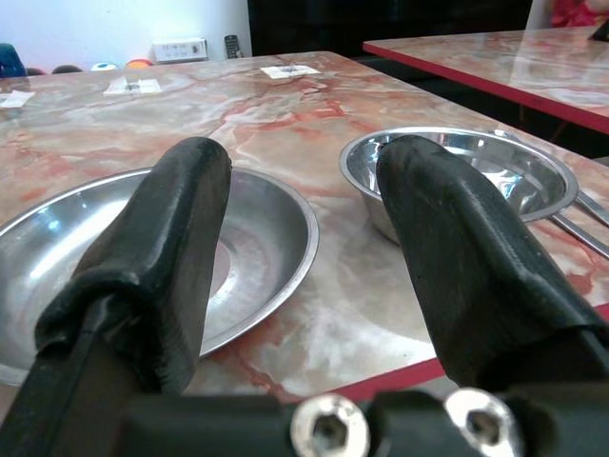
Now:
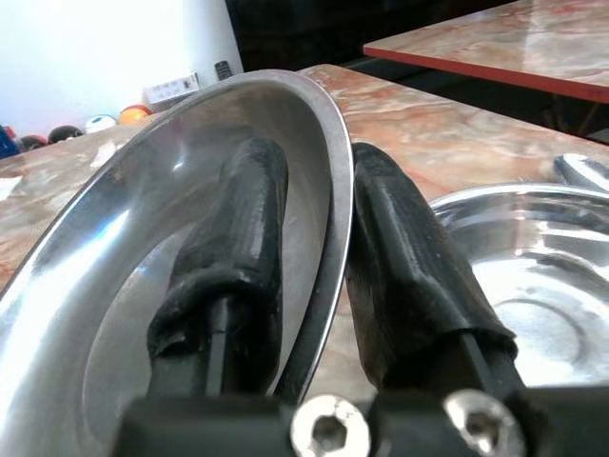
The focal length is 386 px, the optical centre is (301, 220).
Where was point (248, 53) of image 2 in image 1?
[258, 33]
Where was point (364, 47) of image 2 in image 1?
[364, 43]
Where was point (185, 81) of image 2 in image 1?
[194, 46]
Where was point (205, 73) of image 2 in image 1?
[214, 43]
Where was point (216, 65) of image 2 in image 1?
[226, 37]
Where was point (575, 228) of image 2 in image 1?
[479, 157]
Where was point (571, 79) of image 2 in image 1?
[522, 89]
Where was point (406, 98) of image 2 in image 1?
[391, 85]
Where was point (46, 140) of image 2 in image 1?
[48, 76]
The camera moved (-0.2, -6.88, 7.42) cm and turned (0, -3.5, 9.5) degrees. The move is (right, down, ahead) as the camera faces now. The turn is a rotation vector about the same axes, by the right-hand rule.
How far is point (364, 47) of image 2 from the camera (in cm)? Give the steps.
Match in image 1: (364, 43)
Lens distortion: small
With the camera's turn undone = (364, 43) rotated by (0, 3.5, -9.5) degrees = (358, 31)
Disparity in y = 31 − 47 = -16 px
Pixels from centre = 31 − 220 = -189 px
Depth = (focal length × move down − pixels from centre × move ahead) ÷ disparity = (386 × (-6.88) − (-189) × 7.42) ÷ (-16) = (-2655.68 − (-1402.38)) ÷ (-16) = -1253.3 ÷ (-16) = 78.3 cm
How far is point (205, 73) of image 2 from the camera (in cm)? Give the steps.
Match in image 1: (214, 43)
Lens distortion: small
With the camera's turn undone = (214, 43) rotated by (0, 3.5, -9.5) degrees = (211, 60)
Disparity in y = 60 − 73 = -13 px
Pixels from centre = 60 − 220 = -160 px
Depth = (focal length × move down − pixels from centre × move ahead) ÷ disparity = (386 × (-6.88) − (-160) × 7.42) ÷ (-13) = (-2655.68 − (-1187.2)) ÷ (-13) = -1468.48 ÷ (-13) = 113.0 cm
